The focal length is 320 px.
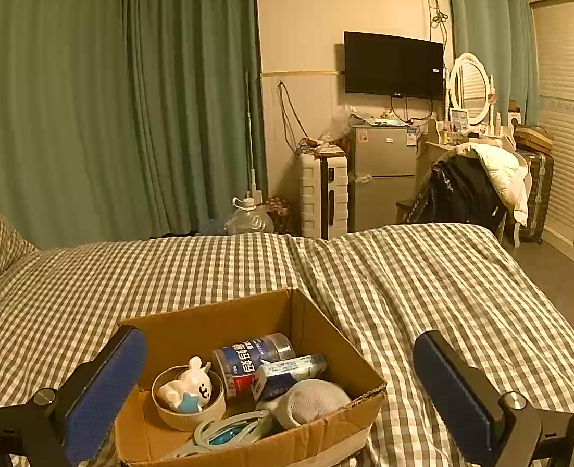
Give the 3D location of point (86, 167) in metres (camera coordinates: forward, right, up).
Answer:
(1.364, -1.004, 0.336)

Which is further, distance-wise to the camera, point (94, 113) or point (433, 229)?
point (94, 113)

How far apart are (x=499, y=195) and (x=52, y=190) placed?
1.789 metres

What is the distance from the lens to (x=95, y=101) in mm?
1417

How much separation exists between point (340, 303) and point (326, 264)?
11.3 centimetres

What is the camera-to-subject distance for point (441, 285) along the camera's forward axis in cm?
48.6

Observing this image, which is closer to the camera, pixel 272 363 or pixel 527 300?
pixel 272 363

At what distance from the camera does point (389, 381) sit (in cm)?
32.6

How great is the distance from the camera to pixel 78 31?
113.7 cm

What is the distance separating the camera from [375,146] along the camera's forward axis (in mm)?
1739

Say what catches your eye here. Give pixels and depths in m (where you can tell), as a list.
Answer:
- pale plastic hanger (224, 433)
- small bowl (172, 414): 0.269 m
- small carton (289, 374): 0.290 m
- open cardboard box (250, 455): 0.179 m
- checked bedspread (437, 294): 0.467 m
- grey rolled sock (312, 400): 0.240 m

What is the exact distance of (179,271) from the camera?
564 millimetres

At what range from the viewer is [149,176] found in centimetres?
210.5

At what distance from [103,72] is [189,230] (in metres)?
1.283

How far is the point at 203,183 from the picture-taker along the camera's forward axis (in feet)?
7.253

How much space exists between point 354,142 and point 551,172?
153.7 cm

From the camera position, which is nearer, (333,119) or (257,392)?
(257,392)

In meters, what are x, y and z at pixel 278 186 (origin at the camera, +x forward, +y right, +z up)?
(2.200, -0.059, 0.320)
